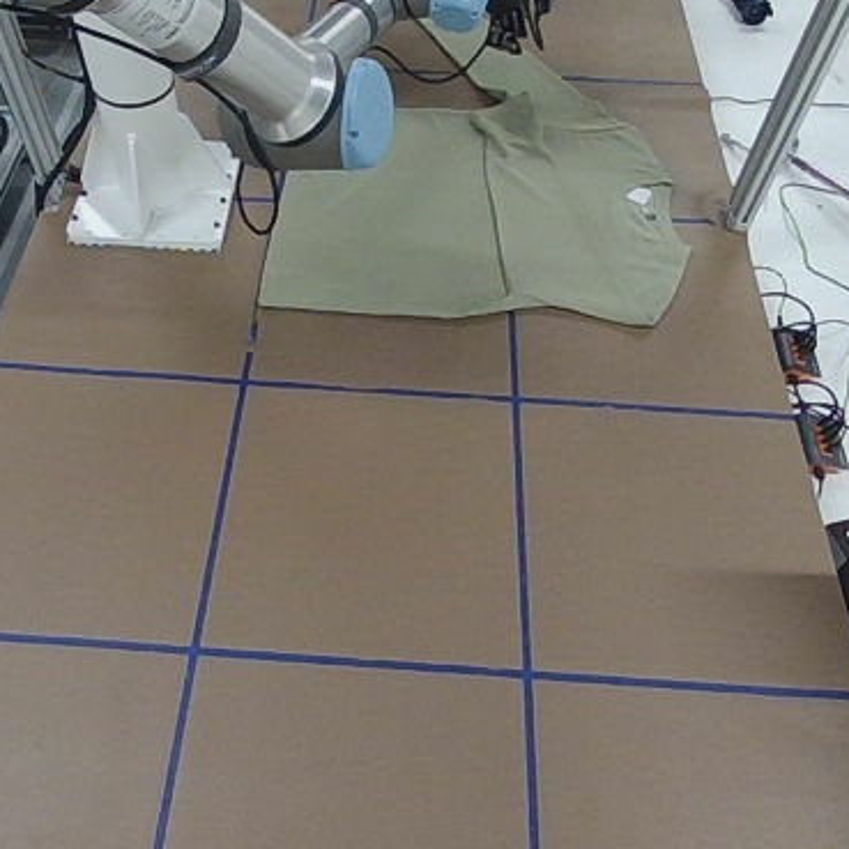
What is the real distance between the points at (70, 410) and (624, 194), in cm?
98.9
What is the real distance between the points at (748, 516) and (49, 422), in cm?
97.0
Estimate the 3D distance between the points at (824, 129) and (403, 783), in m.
1.59
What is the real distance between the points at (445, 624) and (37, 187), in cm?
100.2
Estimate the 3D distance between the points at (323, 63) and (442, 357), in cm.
51.6
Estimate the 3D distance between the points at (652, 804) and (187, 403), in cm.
77.9
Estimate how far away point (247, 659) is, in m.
1.01
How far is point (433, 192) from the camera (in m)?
1.48
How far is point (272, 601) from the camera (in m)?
1.06
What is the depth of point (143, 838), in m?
0.91
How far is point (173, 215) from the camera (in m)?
1.44
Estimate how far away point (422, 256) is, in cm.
140.7
